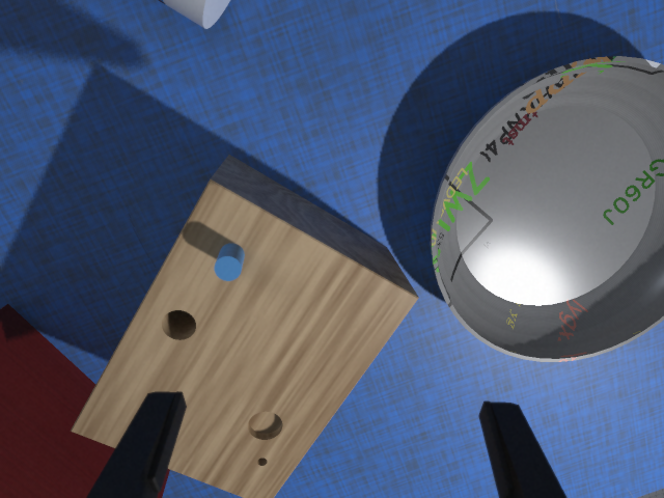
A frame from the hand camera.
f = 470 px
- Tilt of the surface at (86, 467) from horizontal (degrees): 90
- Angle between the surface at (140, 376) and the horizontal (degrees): 0
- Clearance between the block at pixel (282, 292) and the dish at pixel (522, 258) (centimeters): 1.5
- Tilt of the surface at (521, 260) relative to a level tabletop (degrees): 0
